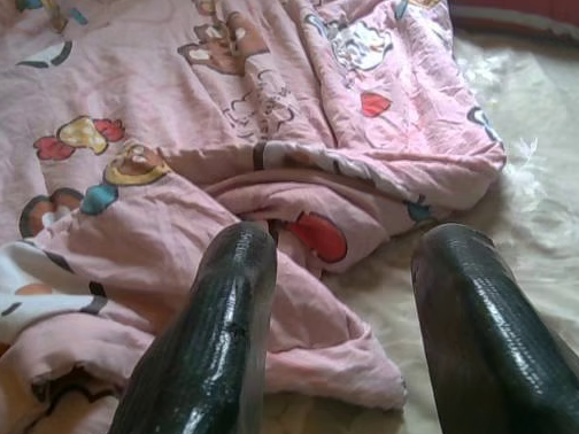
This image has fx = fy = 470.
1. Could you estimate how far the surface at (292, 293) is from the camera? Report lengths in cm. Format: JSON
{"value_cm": 36.9}
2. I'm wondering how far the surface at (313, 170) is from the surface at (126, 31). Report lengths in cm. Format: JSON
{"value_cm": 52.3}
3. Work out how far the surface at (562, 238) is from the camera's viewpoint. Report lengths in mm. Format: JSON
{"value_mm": 521}
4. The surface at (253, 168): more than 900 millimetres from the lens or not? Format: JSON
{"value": false}
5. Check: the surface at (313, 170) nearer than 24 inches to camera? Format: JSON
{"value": true}
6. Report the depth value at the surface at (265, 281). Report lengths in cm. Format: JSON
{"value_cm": 9.0}
